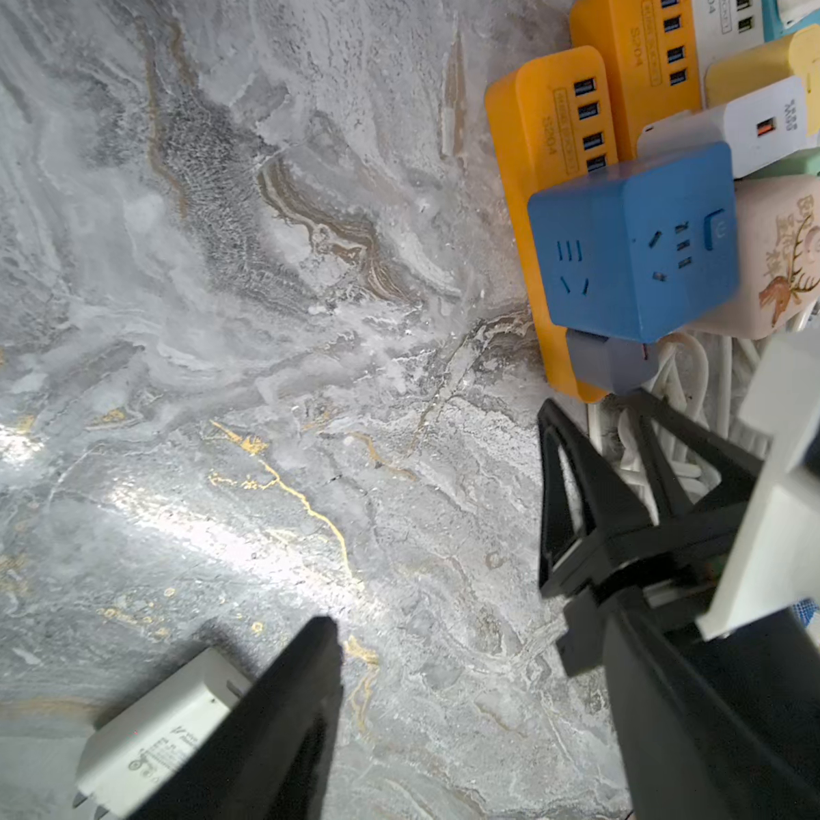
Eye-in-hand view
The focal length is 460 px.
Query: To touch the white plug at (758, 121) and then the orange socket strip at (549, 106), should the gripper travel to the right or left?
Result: left
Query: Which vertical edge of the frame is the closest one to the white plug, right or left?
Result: right
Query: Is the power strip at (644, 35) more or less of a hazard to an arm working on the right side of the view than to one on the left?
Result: more
